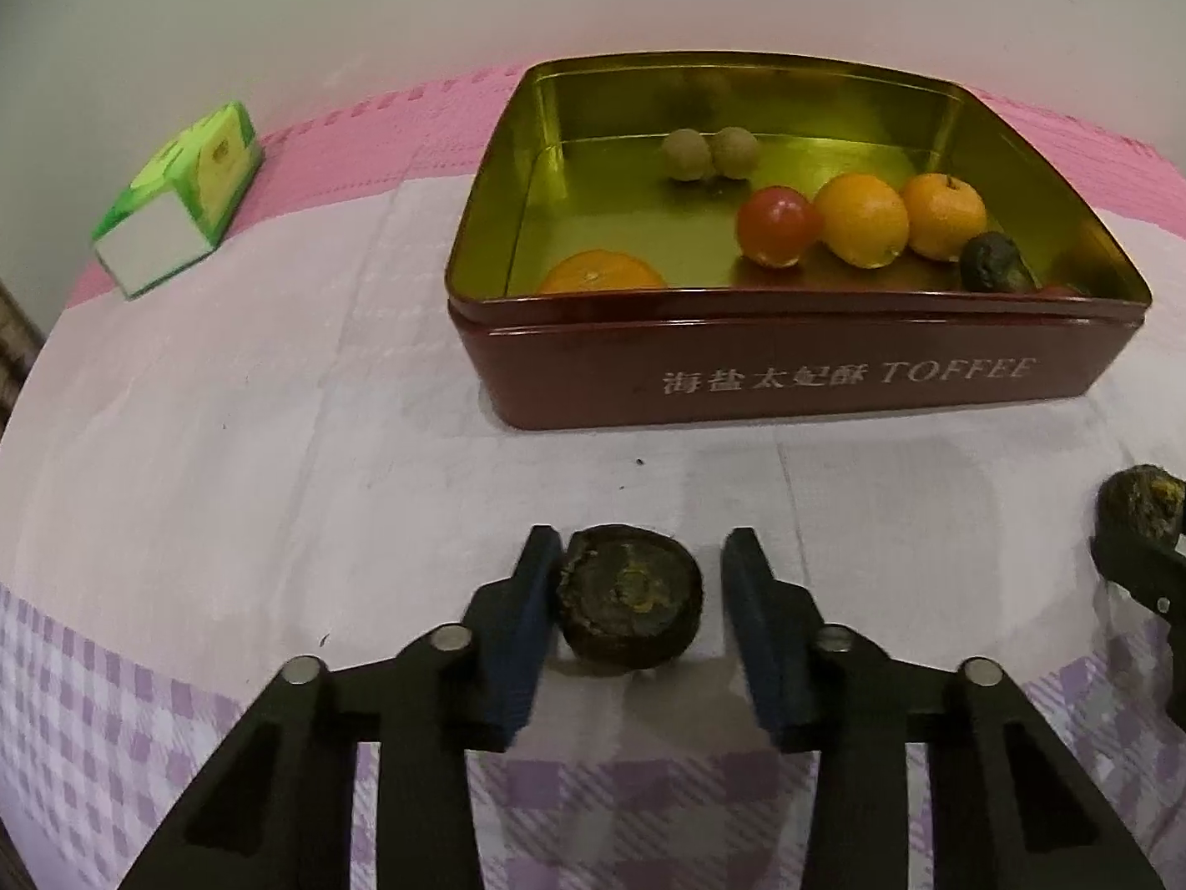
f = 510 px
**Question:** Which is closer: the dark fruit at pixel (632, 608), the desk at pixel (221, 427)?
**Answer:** The dark fruit, by the look of it.

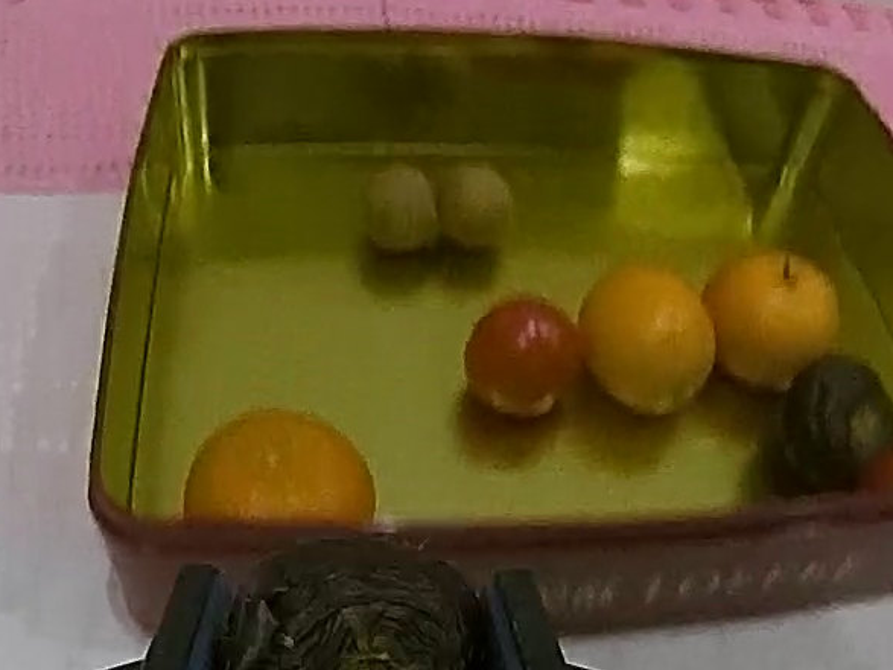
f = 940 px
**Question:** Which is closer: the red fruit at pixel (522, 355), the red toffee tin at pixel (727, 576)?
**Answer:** The red toffee tin, by the look of it.

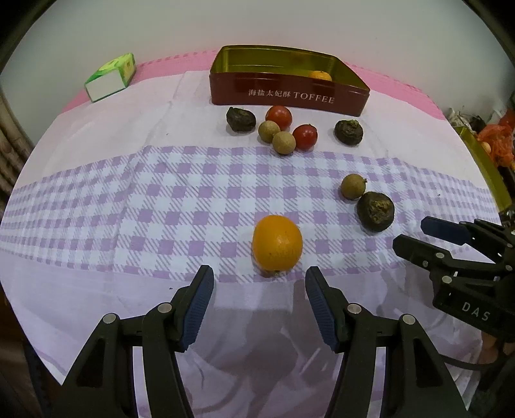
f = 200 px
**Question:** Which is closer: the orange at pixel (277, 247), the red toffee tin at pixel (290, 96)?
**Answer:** The orange, by the look of it.

